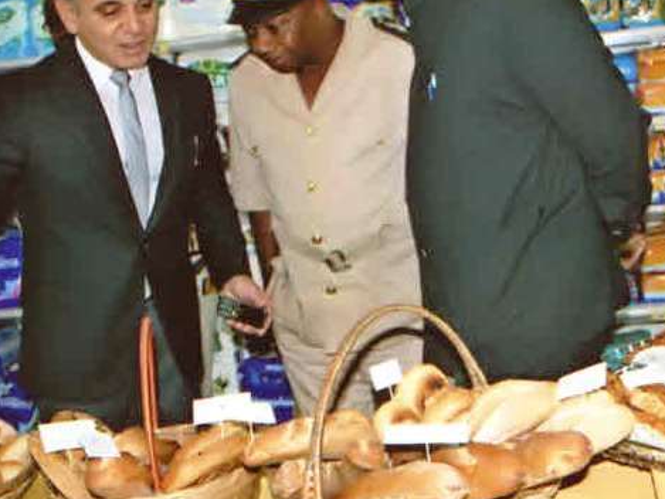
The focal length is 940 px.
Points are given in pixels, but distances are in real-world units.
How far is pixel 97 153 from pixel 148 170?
0.15 m

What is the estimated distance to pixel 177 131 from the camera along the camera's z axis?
8.35 feet

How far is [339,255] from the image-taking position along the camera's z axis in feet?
8.47

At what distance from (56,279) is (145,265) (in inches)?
8.8

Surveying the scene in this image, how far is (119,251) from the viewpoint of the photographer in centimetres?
243

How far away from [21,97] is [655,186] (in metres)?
2.66

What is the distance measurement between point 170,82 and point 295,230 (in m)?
0.53

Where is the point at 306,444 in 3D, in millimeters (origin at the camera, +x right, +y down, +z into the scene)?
(-38, 302, 1476)

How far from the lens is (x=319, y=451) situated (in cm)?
133

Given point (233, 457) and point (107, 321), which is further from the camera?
point (107, 321)

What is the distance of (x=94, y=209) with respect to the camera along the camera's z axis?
7.94 ft

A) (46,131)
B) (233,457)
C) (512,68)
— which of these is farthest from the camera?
(46,131)

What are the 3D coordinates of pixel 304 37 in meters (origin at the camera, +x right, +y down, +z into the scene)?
(-0.07, -0.55, 2.43)

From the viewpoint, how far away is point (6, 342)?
4.45 m

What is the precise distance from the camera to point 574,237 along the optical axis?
196 cm

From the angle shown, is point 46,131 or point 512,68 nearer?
point 512,68

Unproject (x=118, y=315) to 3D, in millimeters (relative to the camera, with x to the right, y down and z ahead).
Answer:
(-548, 168, 2467)

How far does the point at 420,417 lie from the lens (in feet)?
4.92

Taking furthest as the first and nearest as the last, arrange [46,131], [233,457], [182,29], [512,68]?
[182,29]
[46,131]
[512,68]
[233,457]

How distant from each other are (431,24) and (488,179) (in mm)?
362

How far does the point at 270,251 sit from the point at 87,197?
2.24 feet

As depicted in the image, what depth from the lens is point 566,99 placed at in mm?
1878

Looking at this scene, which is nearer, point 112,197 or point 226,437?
point 226,437
